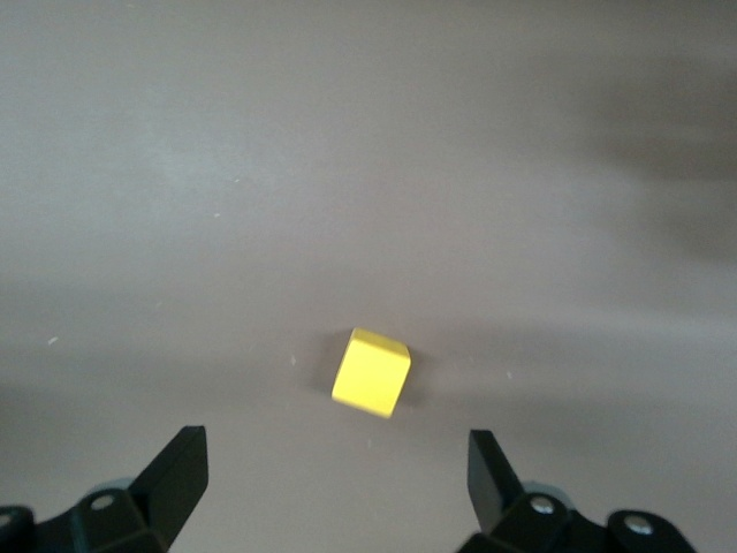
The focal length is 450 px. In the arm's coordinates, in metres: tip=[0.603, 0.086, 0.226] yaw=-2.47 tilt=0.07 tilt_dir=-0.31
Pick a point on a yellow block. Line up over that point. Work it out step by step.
Yellow block: at (371, 372)
Spot straight below the gripper: (365, 341)
Gap right in the image ≈ 0.004 m
Gap up in the image ≈ -0.024 m
Image right, in the arm's axes = (cos(yaw), sin(yaw)) = (cos(-2.47), sin(-2.47)) = (-0.783, -0.622)
Image up, in the arm's axes = (-sin(yaw), cos(yaw)) = (0.622, -0.783)
Move = gap right * image right + gap up * image up = 0.004 * (-0.783, -0.622) + (-0.024) * (0.622, -0.783) = (-0.018, 0.016) m
Goal = tip + move = (0.603, 0.086) + (-0.018, 0.016) = (0.585, 0.102) m
Length of the move = sqrt((-0.018)^2 + 0.016^2) = 0.024 m
Lined up before moving (within 0.02 m)? 0.024 >= 0.02, so no
